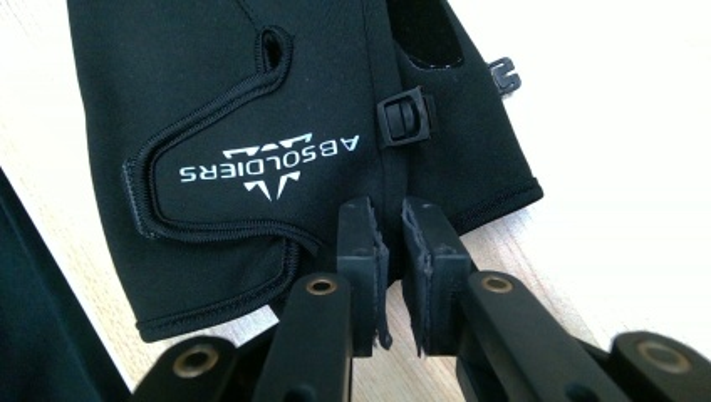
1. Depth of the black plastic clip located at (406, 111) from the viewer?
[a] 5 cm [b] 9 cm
b
